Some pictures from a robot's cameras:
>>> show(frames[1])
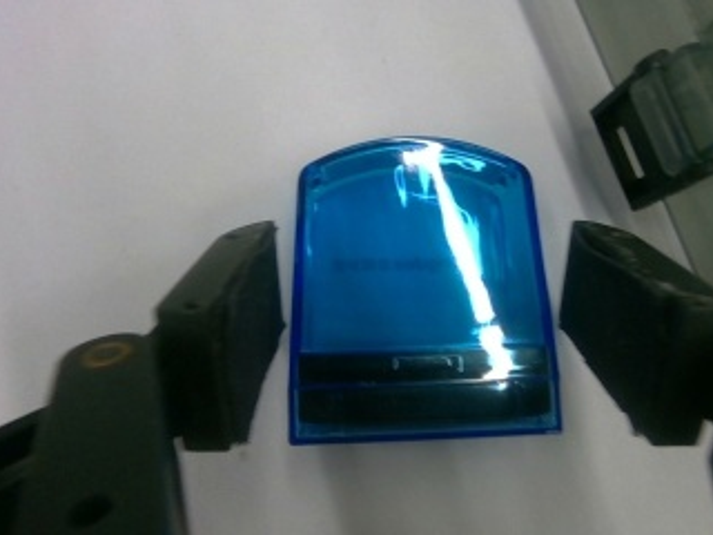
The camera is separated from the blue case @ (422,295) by 92 mm.
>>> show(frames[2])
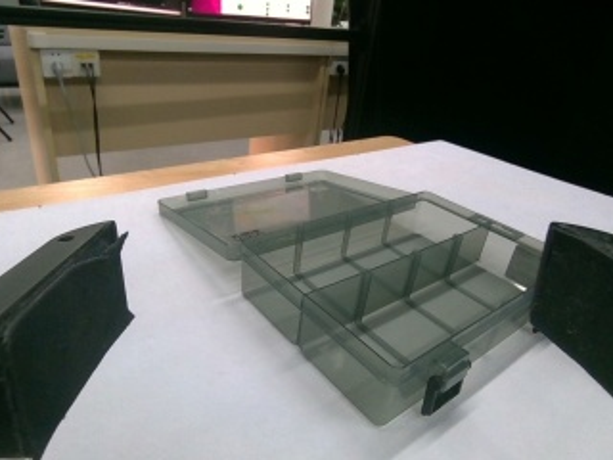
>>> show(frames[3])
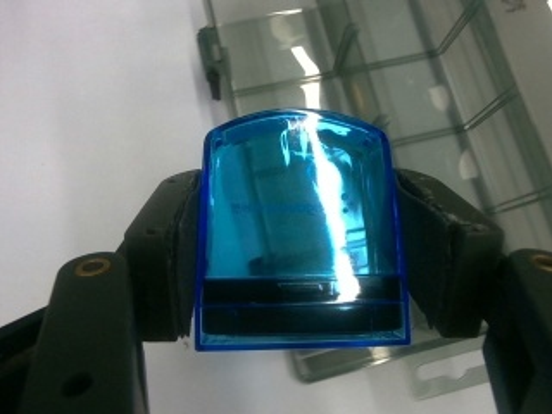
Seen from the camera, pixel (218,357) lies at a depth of 182 mm.
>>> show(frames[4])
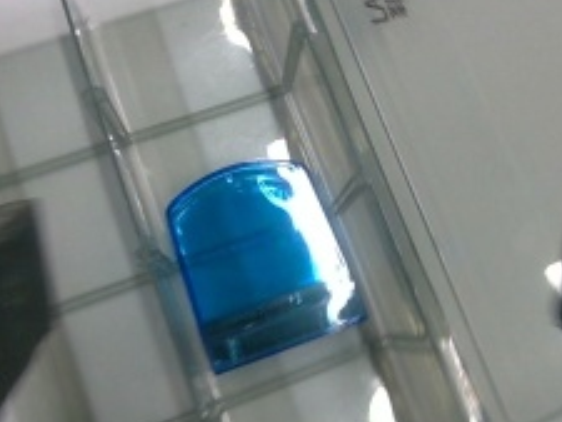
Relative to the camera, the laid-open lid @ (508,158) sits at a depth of 202 mm.
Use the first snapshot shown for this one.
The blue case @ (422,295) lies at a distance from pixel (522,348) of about 21 mm.
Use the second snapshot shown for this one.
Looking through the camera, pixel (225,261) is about 316 mm away.
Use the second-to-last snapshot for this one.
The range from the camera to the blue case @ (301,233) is 83 mm.
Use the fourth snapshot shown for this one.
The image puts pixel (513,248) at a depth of 193 mm.
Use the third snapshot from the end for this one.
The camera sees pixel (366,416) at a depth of 207 mm.
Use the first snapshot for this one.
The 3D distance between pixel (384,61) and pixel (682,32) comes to 64 mm.
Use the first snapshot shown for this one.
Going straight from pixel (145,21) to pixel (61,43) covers 21 mm.
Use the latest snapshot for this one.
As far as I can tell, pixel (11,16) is 199 mm from the camera.
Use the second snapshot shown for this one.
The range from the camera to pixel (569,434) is 215 mm.
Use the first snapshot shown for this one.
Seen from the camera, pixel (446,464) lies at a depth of 102 mm.
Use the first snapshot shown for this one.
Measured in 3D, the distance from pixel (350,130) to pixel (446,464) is 79 mm.
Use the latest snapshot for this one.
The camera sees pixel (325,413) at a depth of 176 mm.
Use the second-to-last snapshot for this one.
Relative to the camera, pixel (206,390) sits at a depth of 179 mm.
